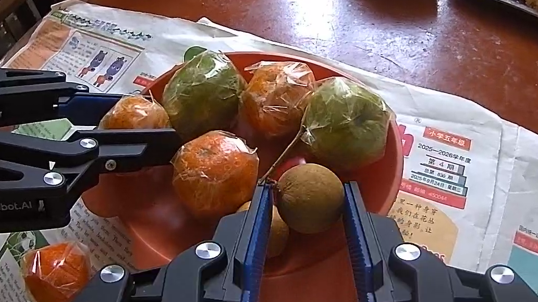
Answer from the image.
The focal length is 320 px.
> At what distance from the camera does the stemmed longan at (310,199) appear?
[1] 2.6 in
[2] 4.2 in
2
> how wide would u say the stemmed longan at (310,199) is
[inches]
0.9 in
